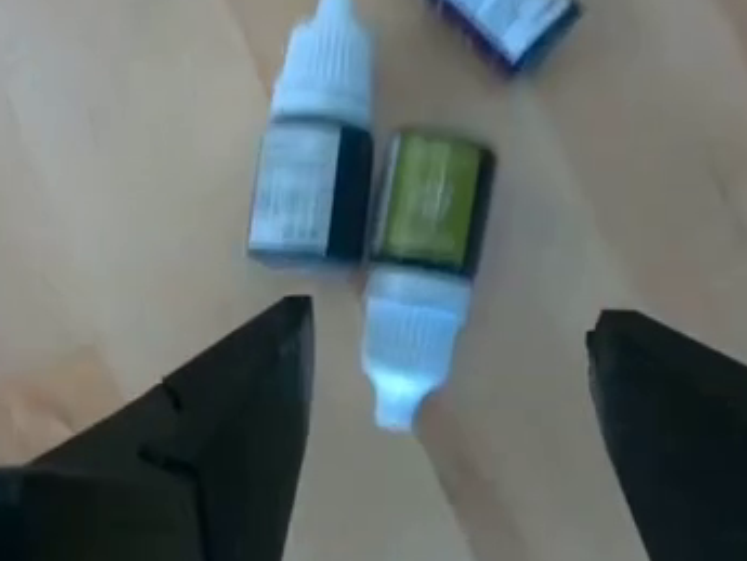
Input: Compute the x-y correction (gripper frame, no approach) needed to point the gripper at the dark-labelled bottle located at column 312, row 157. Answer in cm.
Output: left 2.3 centimeters, up 2.5 centimeters
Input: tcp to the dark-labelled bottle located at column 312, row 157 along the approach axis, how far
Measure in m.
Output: 0.011 meters
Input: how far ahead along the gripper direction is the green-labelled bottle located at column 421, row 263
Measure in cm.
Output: 0.8 centimeters
